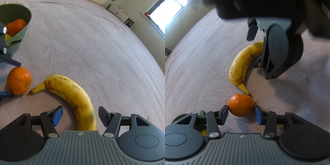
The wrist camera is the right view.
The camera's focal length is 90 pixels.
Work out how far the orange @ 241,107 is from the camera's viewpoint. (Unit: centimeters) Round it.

Around 14 centimeters.

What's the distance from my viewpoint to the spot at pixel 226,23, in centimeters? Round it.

About 42 centimeters.

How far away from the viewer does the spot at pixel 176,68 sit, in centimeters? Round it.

About 51 centimeters.

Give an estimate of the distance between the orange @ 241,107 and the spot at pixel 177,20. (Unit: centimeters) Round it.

They're about 220 centimeters apart.

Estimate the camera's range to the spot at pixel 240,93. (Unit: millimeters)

The camera is 206 millimeters from the spot at pixel 240,93.

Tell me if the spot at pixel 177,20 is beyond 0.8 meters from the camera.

yes

